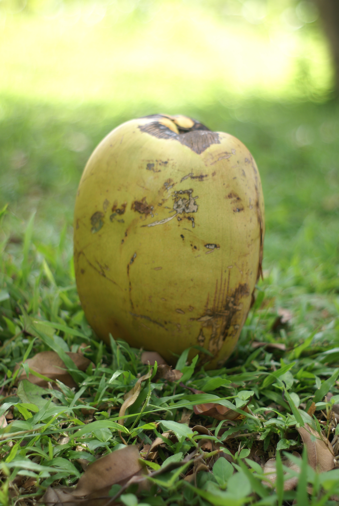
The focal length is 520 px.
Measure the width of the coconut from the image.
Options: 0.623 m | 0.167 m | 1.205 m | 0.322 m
0.167 m
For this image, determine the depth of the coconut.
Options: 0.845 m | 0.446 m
0.446 m
